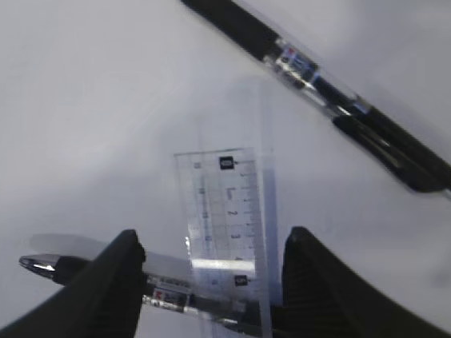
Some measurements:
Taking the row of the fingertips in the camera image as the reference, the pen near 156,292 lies below it.
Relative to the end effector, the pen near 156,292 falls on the left.
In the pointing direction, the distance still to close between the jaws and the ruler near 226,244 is 1.0 inches.
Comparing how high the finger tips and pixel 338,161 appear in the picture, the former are lower.
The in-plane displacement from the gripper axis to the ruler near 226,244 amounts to 0.3 inches to the right and 0.8 inches down.
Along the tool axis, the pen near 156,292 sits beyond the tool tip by 1.1 inches.
